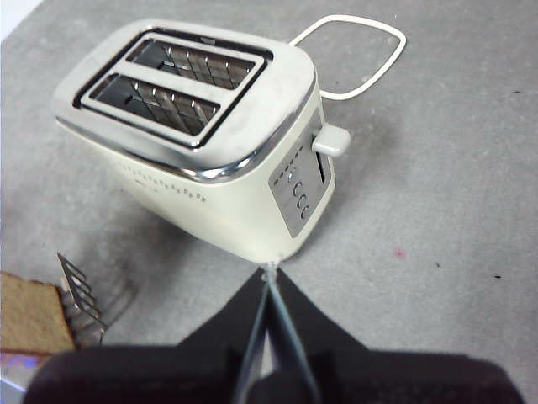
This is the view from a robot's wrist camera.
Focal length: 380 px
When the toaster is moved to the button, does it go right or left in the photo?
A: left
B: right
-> B
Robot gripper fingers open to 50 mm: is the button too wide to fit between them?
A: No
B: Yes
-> A
